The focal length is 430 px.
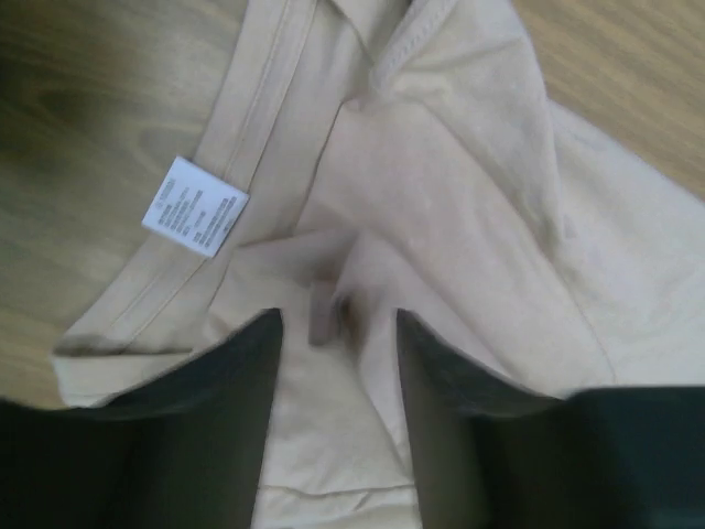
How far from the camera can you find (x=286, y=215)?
0.599ft

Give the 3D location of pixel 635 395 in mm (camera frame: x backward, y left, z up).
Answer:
(-35, -23, -10)

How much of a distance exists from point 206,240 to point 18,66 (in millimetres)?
89

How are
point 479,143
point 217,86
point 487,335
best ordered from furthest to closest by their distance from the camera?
point 487,335, point 479,143, point 217,86

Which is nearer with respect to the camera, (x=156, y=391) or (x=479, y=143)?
(x=156, y=391)

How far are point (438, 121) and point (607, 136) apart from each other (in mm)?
81

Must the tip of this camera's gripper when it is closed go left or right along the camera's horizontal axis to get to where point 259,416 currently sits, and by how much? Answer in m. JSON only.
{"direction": "left", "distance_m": 0.020}

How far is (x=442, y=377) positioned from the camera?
0.086 metres

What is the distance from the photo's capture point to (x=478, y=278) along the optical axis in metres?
0.206

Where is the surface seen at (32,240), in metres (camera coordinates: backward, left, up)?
(-0.172, 0.130, 0.012)

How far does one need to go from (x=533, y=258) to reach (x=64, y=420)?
0.666 ft

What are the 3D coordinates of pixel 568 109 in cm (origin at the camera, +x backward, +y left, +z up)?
(-18.9, -9.5, 7.1)

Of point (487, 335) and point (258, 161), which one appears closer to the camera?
point (258, 161)

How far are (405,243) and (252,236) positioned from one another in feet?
0.220

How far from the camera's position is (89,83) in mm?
159

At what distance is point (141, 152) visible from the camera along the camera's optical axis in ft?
0.551

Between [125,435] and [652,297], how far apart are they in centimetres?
25.4

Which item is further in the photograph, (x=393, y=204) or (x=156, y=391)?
(x=393, y=204)

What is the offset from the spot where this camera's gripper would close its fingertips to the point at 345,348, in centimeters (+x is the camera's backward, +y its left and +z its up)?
(-4.7, -0.1, -1.9)

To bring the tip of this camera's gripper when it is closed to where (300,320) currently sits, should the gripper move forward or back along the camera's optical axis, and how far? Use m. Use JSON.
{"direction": "forward", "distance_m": 0.044}

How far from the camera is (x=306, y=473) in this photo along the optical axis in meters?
0.223

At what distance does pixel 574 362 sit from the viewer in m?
0.229

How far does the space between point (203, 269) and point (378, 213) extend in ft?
0.258

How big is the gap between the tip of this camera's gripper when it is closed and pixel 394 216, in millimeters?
61

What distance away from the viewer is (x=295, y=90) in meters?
0.166

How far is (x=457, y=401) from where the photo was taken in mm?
71

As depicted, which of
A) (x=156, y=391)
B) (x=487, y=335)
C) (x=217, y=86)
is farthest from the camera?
(x=487, y=335)
